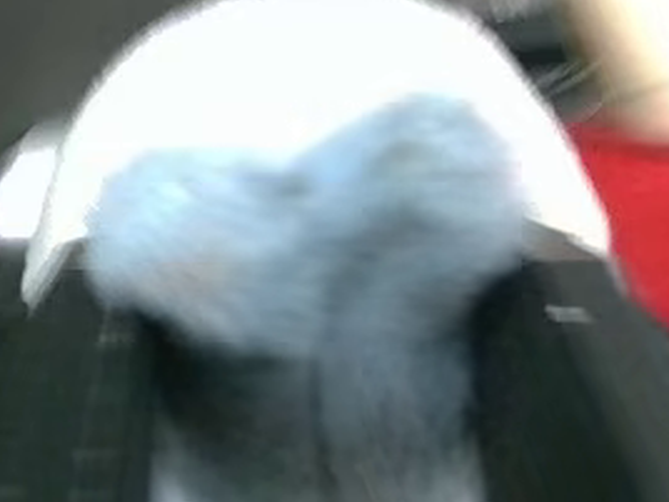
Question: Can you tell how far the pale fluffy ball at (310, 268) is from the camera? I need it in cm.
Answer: 7.8 cm

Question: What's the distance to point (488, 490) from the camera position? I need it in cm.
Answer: 8.7 cm

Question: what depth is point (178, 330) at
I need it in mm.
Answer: 78 mm

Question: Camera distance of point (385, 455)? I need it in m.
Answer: 0.087 m

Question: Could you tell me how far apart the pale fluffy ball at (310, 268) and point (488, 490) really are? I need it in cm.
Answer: 2.5 cm

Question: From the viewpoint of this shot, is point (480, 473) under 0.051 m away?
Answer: no

